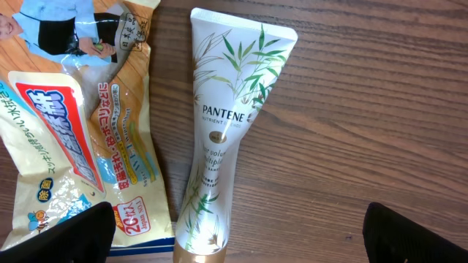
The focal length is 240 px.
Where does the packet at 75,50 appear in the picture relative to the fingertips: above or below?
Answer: above
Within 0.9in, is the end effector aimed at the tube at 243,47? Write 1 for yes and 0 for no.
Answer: 0
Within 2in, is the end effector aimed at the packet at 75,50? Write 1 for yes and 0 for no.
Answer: 0
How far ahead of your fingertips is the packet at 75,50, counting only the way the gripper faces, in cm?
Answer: 7.6
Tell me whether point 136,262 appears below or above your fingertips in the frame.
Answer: below
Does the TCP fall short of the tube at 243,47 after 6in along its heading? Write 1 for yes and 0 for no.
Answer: 0
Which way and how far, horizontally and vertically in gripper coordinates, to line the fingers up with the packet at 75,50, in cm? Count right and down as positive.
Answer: -9.4, -5.5
